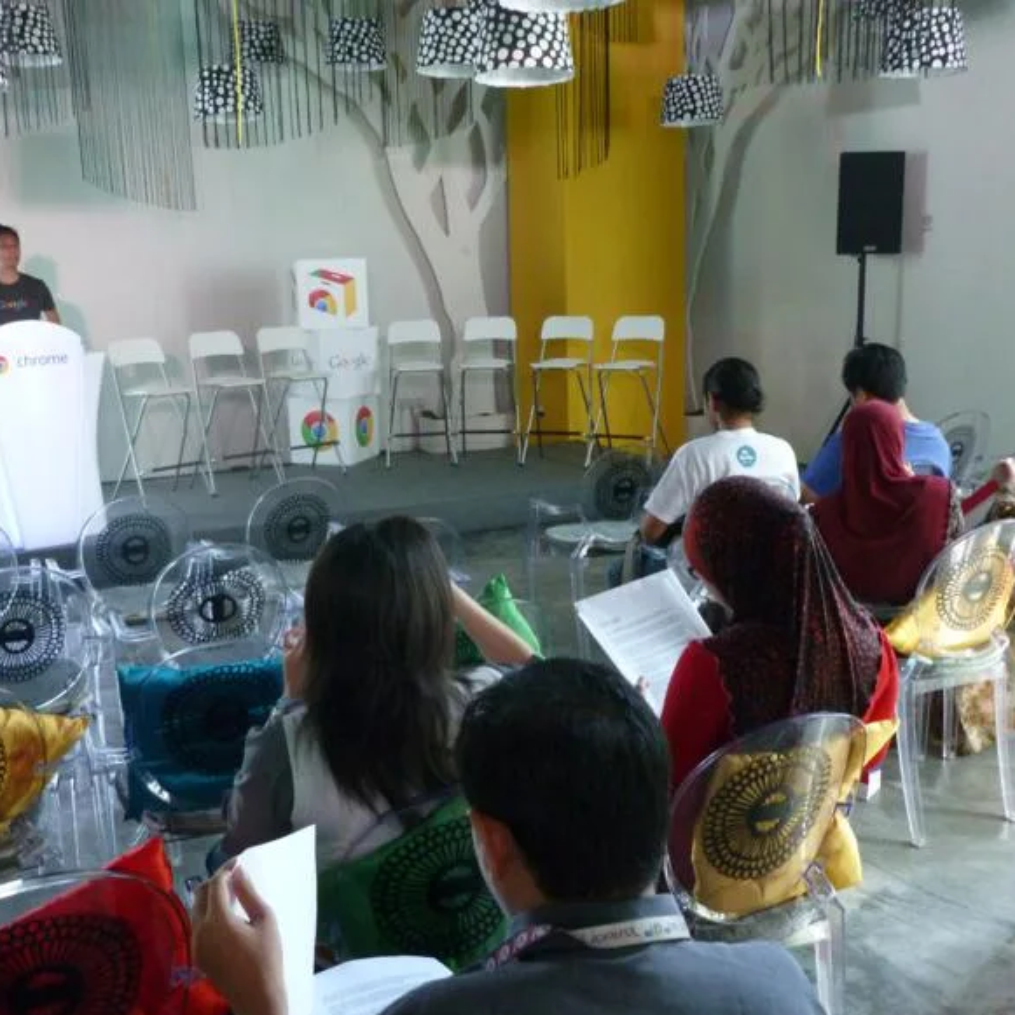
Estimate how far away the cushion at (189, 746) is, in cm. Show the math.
Opposite edges: (118, 692), (281, 692)
Actual span: about 37.5 cm
Span in pixels = 281 - 118 = 163 px
Focal length: about 1130 px
Distance from the camera = focal length * actual span / span in pixels = 1130 * 37.5 / 163 = 260.0 cm
